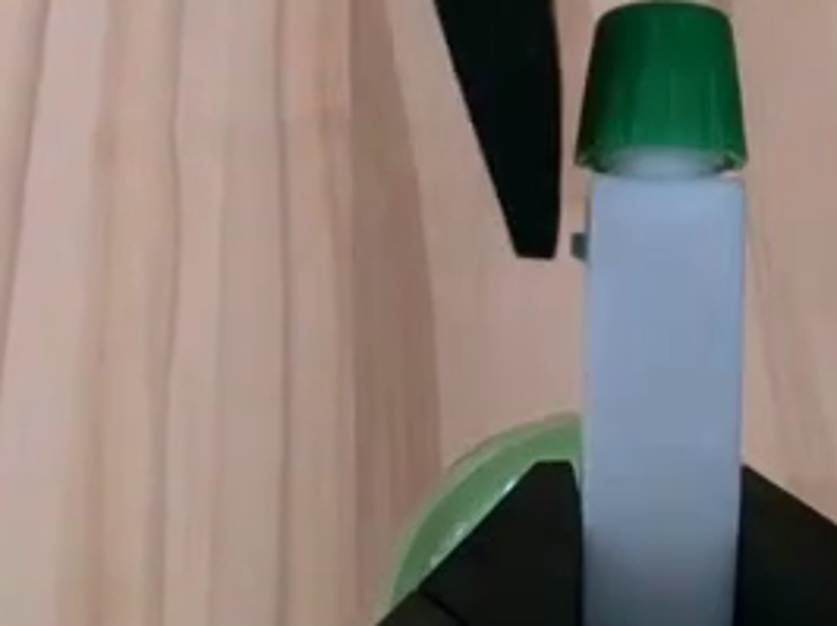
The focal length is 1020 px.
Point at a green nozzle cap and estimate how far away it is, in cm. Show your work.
Pixel: (659, 102)
Opposite edges: (586, 84), (737, 84)
Apparent size = 737 - 586 = 151 px
Actual size ≈ 1.3 cm
Depth = focal length × actual size / apparent size = 1020 × 1.3 / 151 = 8.8 cm
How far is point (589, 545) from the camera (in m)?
0.089
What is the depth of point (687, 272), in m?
0.088
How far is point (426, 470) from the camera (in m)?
0.330
